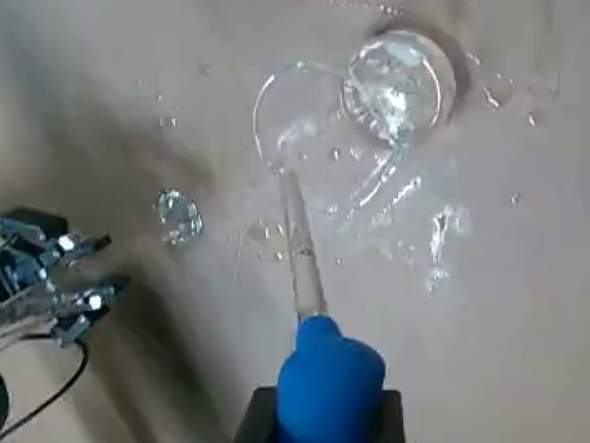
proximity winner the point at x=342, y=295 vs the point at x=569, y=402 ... the point at x=569, y=402
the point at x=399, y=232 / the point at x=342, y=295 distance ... 93 mm
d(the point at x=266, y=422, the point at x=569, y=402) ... 431 mm
